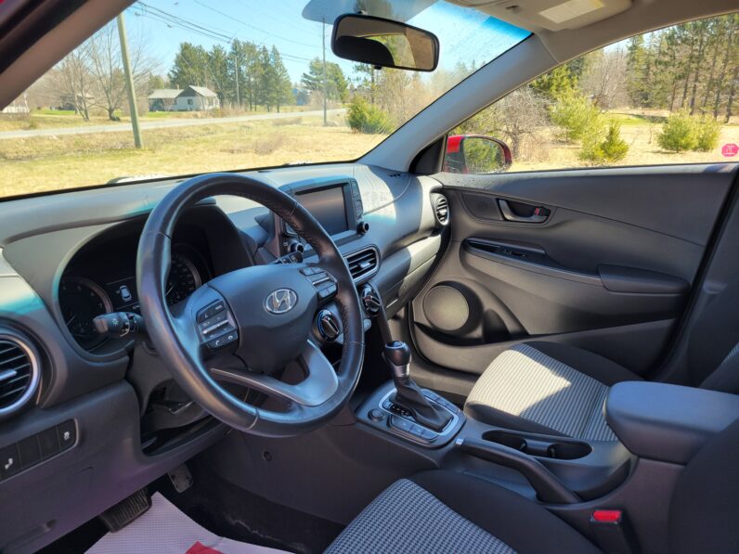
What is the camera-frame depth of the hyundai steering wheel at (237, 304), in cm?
76.9
